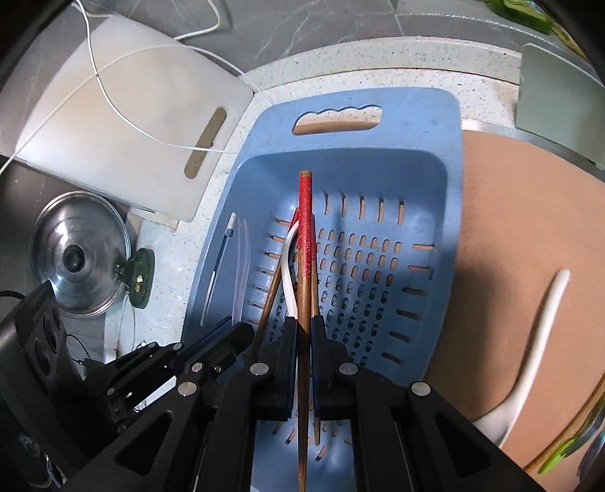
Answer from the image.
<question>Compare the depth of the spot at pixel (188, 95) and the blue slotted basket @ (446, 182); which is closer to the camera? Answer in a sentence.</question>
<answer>In the comparison between the spot at pixel (188, 95) and the blue slotted basket @ (446, 182), the closer to the camera is the blue slotted basket @ (446, 182).</answer>
